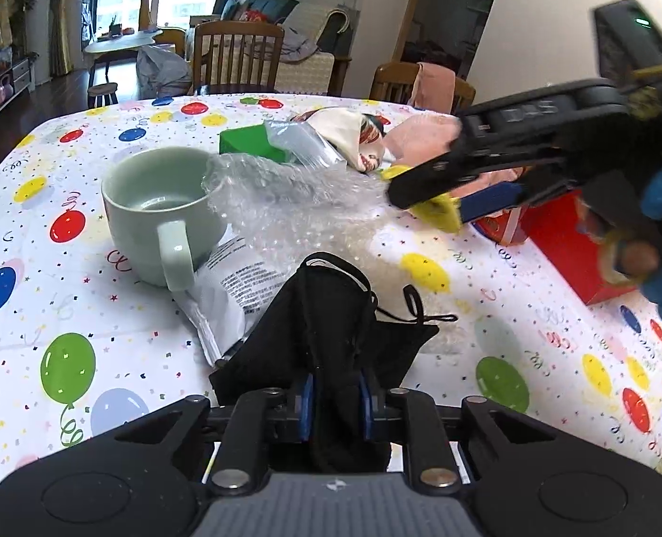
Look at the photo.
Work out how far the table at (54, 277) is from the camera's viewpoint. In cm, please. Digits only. 22.1
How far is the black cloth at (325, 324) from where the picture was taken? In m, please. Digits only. 0.145
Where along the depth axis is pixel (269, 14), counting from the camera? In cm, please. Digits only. 248.4
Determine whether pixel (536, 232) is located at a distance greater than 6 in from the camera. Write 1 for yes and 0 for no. 1
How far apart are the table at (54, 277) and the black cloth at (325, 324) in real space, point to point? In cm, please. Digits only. 23.2
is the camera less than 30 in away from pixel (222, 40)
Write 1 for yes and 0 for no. 0
